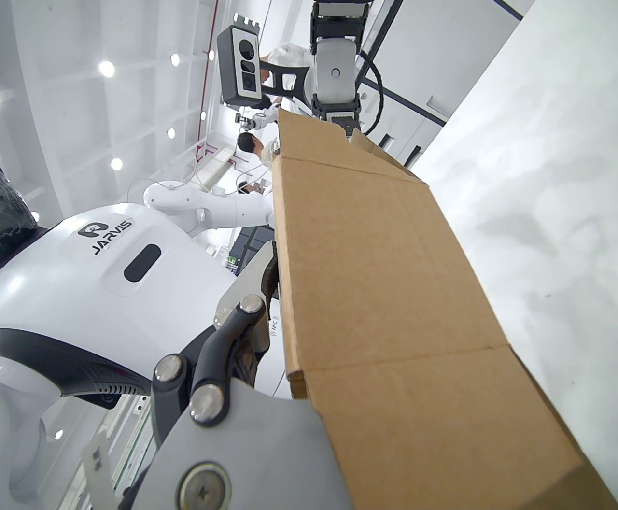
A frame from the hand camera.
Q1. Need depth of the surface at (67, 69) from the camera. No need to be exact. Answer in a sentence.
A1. The surface at (67, 69) sits about 9ft away.

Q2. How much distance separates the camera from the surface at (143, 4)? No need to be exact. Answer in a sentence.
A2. Its depth is about 11ft.

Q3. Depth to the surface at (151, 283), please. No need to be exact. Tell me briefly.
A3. Roughly 1ft.

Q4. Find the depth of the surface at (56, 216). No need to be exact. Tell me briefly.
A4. Depth: 11ft.

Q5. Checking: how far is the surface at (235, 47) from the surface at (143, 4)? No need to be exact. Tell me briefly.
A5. Around 19ft.

